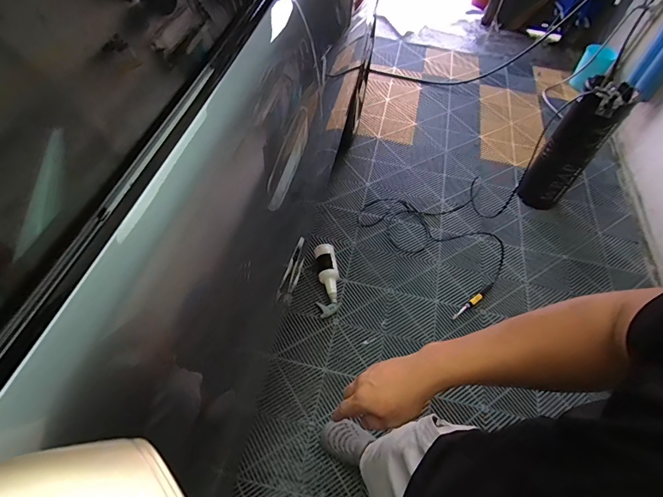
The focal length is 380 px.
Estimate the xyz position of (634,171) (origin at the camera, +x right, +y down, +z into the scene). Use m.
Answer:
(1.516, -0.387, 1.902)

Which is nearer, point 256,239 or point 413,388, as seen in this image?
point 413,388

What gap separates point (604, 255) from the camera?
1704mm

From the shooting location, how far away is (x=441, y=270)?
1.59 meters

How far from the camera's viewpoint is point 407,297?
154.0cm

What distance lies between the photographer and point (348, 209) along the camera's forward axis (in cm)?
171.8

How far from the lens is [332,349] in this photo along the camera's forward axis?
1401mm

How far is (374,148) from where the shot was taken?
1993mm

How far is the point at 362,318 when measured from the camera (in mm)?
1475

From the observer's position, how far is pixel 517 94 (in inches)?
91.75

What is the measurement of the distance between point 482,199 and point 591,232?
20.02 inches

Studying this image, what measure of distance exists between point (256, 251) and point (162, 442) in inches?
28.28

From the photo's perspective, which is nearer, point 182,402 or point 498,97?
point 182,402

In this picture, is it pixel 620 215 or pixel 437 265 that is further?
pixel 620 215

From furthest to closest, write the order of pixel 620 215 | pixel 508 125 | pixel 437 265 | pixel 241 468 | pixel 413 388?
pixel 508 125, pixel 620 215, pixel 437 265, pixel 241 468, pixel 413 388

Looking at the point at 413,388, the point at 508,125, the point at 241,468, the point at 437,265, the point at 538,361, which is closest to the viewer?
the point at 538,361

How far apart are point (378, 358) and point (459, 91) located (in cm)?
178.7

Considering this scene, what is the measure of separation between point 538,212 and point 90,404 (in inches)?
73.47

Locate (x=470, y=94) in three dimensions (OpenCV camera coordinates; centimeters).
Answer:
(85.8, -94.9, 233.6)

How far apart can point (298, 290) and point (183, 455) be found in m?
0.66

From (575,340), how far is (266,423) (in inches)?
42.30

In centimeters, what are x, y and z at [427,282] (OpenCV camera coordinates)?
(39.6, 14.1, 157.4)

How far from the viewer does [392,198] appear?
70.41 inches
